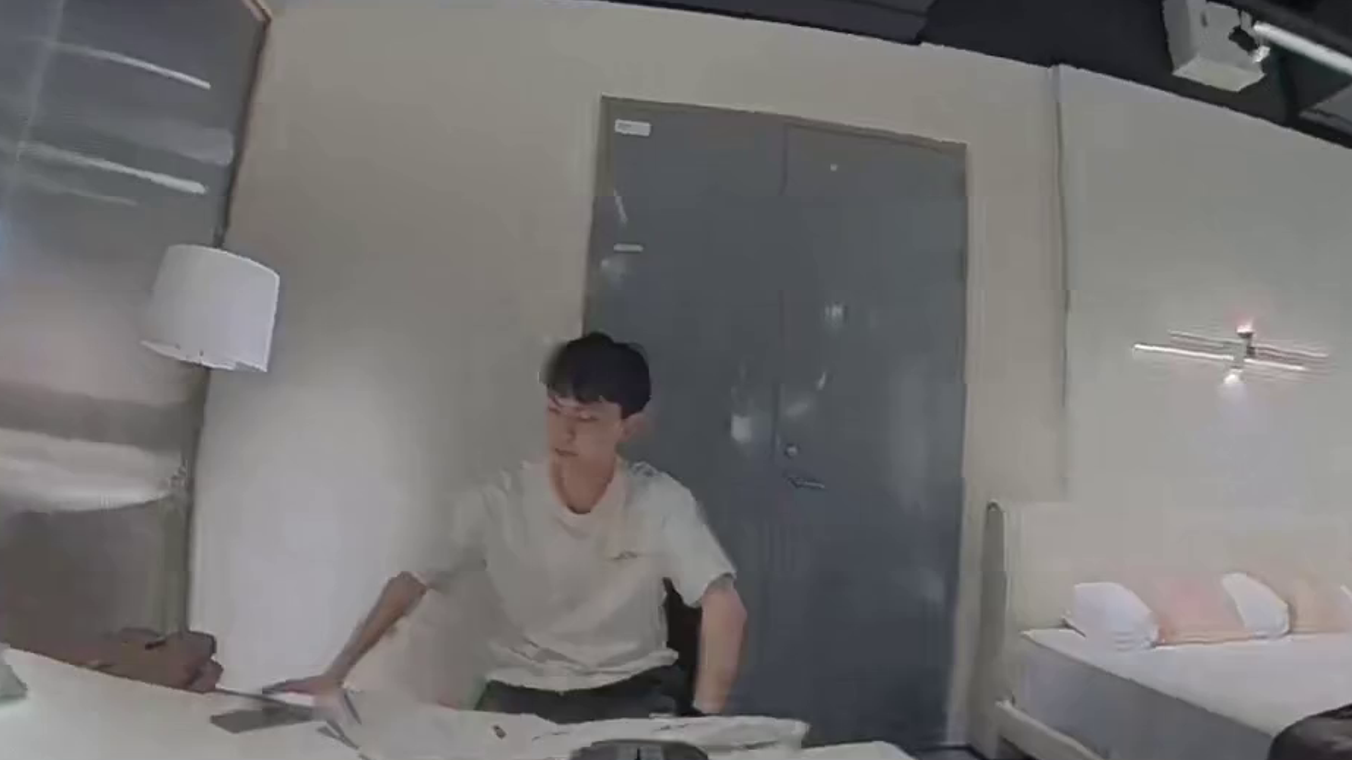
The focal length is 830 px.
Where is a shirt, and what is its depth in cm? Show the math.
Pixel: (577, 583)
Edges: (508, 473), (653, 670)
Apparent size = sqrt((653 - 508)^2 + (670 - 473)^2) = 245 px
Actual size: about 49.8 cm
Depth = focal length * actual size / apparent size = 830 * 49.8 / 245 = 168.7 cm
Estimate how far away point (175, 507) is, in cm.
253.2
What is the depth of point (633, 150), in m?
3.006
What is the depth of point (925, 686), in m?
2.885
